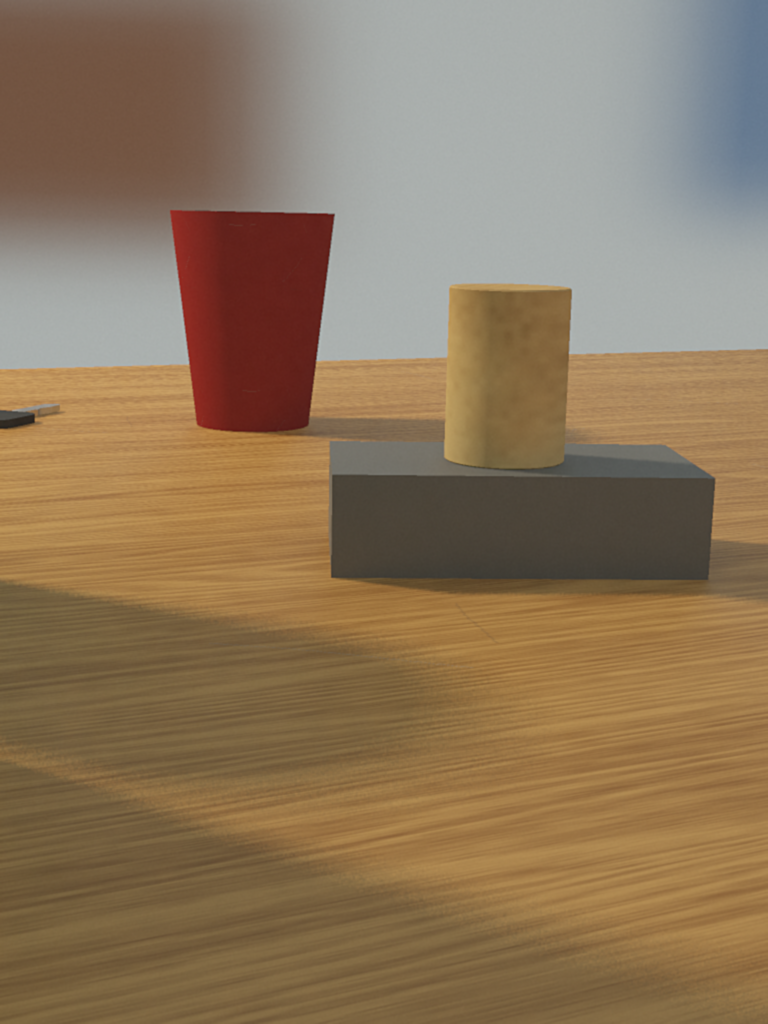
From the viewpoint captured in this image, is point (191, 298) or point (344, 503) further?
point (191, 298)

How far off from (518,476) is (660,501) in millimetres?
35

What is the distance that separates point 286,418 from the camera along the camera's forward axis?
554 millimetres

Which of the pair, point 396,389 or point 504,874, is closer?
point 504,874

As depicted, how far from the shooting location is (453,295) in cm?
34.1

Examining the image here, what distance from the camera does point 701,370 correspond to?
2.647 feet

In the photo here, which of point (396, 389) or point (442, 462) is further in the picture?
point (396, 389)

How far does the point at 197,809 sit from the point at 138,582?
0.425ft

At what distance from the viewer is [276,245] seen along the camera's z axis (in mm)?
529

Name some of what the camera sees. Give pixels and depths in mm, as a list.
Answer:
- cup (252, 313): 535 mm
- cylinder (507, 375): 335 mm

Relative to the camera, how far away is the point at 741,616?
310 millimetres

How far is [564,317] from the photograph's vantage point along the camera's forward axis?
33.9cm

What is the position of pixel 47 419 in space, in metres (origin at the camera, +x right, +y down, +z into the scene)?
(-0.138, -0.038, 0.573)

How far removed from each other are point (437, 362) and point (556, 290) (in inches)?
19.16

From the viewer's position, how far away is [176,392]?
665mm

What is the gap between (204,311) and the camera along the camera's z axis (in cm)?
54.1

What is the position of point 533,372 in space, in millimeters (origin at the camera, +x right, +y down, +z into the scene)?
(36, -34, 336)

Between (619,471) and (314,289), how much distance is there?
0.23 meters
